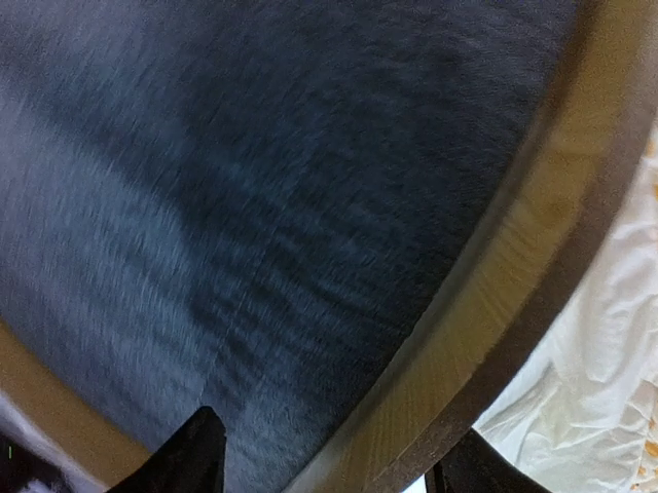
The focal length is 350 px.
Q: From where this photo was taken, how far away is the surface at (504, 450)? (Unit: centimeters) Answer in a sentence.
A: It's roughly 18.5 cm from the lens.
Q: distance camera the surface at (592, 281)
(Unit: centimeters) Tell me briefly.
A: Roughly 15.3 cm from the viewpoint.
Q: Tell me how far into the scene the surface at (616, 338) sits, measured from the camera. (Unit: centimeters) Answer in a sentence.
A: The camera is 15.6 cm from the surface at (616, 338).
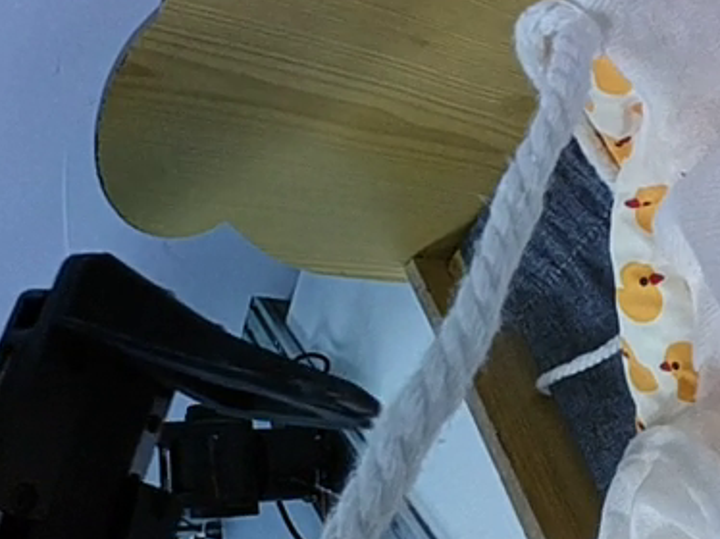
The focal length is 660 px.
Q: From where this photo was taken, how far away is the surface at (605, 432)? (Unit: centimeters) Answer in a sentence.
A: It's roughly 25.4 cm from the lens.
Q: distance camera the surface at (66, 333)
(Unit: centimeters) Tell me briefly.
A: Roughly 15.7 cm from the viewpoint.
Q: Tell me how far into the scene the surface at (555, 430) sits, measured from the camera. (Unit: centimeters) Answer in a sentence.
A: The camera is 27.0 cm from the surface at (555, 430).
